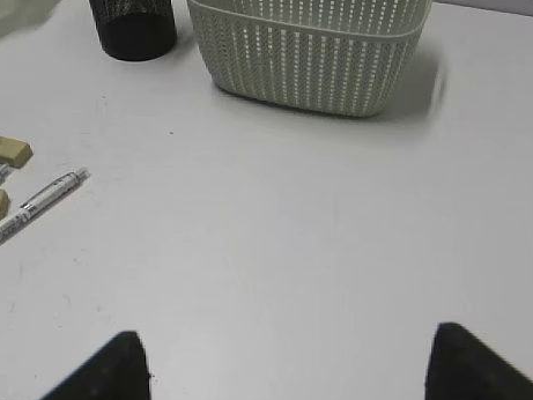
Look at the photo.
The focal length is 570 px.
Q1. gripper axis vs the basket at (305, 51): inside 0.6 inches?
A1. no

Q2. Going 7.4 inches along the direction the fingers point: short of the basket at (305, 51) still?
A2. yes

